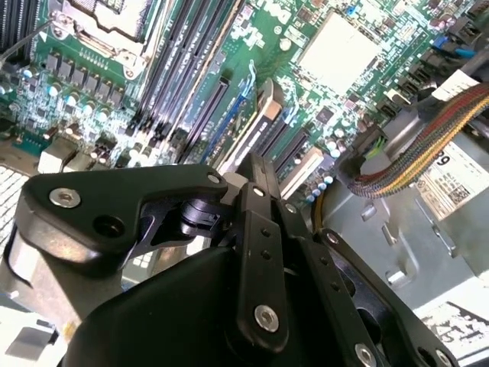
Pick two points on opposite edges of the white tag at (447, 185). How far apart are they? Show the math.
Physical size: about 3.8 cm
Edge pixels: (428, 205), (473, 160)
Size in the image = sqrt((473 - 428)^2 + (205 - 160)^2) = 64 px
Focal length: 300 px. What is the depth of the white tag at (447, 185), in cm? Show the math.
Distance = focal length * physical size / size in the image = 300 * 3.8 / 64 = 17.8 cm
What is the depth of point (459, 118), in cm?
17.6
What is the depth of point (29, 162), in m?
0.269
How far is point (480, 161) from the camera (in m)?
0.180
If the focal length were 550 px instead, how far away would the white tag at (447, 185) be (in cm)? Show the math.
Distance = focal length * physical size / size in the image = 550 * 3.8 / 64 = 32.7 cm
